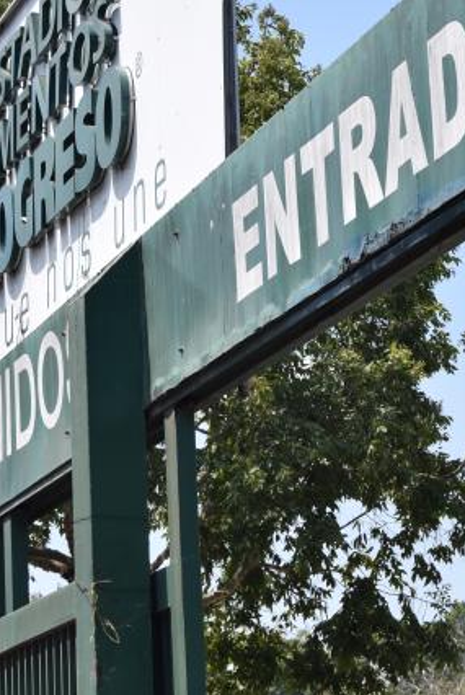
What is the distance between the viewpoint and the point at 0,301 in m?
10.4

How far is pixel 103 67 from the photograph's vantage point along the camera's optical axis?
9099mm

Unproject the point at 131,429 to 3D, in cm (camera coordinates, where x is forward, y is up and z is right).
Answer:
(790, -36, -44)

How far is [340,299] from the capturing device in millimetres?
6657

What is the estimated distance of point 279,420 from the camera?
21.4m

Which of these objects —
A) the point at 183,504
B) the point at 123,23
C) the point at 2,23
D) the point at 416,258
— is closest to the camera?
the point at 416,258

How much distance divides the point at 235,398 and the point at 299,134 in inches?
586

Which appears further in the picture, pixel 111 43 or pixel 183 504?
pixel 111 43

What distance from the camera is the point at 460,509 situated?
2277 centimetres

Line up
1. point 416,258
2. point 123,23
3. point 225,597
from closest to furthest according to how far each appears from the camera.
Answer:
point 416,258, point 123,23, point 225,597

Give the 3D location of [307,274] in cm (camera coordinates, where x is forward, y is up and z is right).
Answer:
(675, 27, 28)

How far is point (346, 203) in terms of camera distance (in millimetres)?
6579

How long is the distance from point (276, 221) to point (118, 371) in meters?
1.26

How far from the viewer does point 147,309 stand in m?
8.01

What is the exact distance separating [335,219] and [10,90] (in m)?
4.25

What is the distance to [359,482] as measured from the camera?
72.1 ft

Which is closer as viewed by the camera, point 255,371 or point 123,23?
point 255,371

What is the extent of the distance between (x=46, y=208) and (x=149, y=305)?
1875 mm

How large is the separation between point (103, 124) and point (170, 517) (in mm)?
2332

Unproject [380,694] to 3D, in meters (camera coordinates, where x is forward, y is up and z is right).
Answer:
(22.93, -4.40, 1.89)

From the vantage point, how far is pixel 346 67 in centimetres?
669

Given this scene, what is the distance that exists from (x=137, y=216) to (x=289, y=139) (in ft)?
5.70

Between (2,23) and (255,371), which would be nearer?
(255,371)
